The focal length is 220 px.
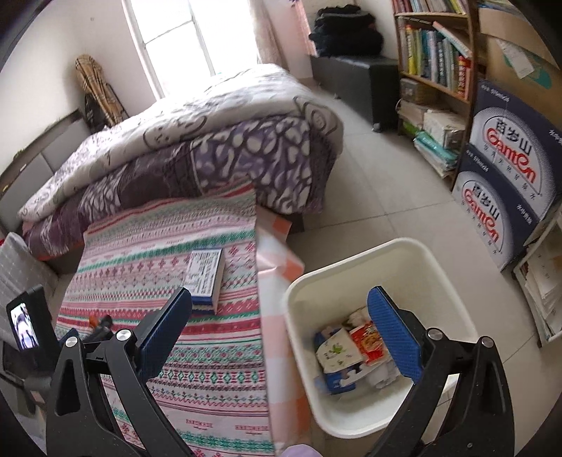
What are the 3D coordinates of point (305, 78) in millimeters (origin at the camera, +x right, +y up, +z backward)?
(268, 1656, -1940)

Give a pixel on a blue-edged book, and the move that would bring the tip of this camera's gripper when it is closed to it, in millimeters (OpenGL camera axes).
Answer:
(207, 278), offset (-106, -32, -163)

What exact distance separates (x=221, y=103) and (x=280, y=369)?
60.1 cm

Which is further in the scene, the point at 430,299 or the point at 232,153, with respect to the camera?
the point at 232,153

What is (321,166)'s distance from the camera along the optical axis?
508 millimetres

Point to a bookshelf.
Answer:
[436, 63]

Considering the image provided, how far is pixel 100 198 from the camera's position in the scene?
49.7cm

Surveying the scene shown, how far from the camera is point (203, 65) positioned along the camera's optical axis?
1.797m

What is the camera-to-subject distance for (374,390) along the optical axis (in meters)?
0.327

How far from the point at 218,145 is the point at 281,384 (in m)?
0.460

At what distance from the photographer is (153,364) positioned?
0.062 m

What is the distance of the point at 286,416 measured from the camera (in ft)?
0.577

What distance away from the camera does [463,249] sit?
497mm

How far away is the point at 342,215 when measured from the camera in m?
0.695

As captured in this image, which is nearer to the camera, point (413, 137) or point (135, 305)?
point (135, 305)

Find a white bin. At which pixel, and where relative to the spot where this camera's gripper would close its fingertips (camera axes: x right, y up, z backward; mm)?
(365, 278), offset (128, -37, -178)

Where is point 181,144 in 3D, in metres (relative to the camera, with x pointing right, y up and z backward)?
(-0.250, 0.214, -0.475)

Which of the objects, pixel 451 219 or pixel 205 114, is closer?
pixel 205 114

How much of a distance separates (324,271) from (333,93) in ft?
5.665

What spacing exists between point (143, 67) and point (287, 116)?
2.516 meters

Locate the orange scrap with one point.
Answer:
(92,320)
